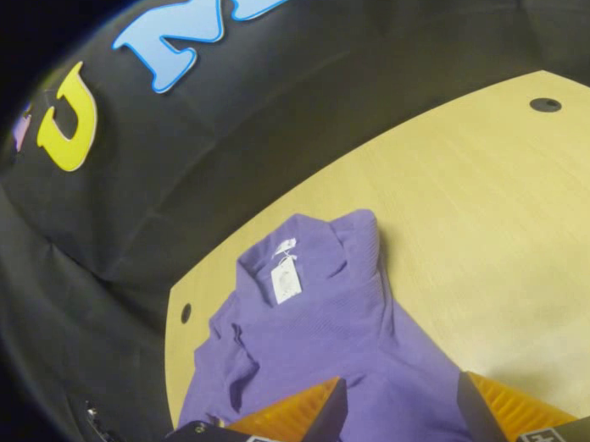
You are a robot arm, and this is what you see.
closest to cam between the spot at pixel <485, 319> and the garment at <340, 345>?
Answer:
The spot at pixel <485, 319>.
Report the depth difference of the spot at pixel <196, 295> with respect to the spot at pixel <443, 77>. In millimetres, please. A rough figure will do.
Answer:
242 millimeters.
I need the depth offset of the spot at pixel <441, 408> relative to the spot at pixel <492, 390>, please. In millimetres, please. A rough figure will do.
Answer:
70 millimeters.
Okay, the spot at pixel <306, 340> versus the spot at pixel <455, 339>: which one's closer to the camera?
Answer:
The spot at pixel <455, 339>.
